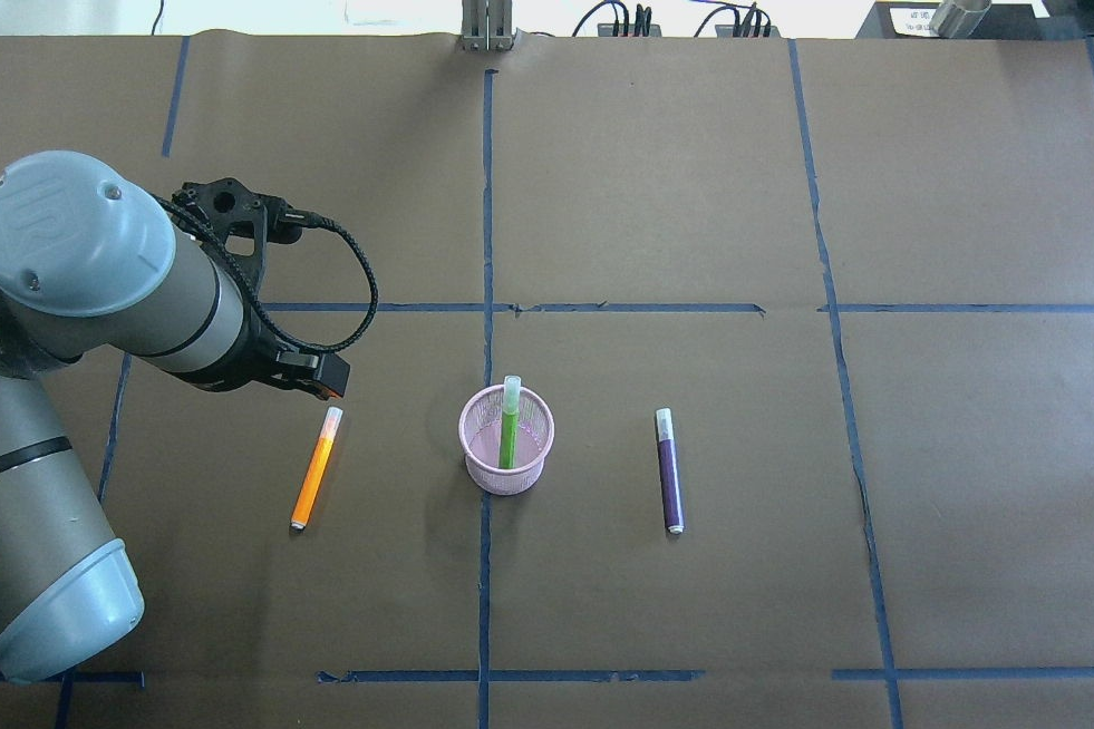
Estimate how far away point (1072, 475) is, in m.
0.829
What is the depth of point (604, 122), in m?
0.991
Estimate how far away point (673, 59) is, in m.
1.028
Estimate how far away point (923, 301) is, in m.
0.901
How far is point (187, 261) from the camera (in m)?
0.418
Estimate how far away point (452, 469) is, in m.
0.829
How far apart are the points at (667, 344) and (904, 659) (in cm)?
39.8
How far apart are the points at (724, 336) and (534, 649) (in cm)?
40.6
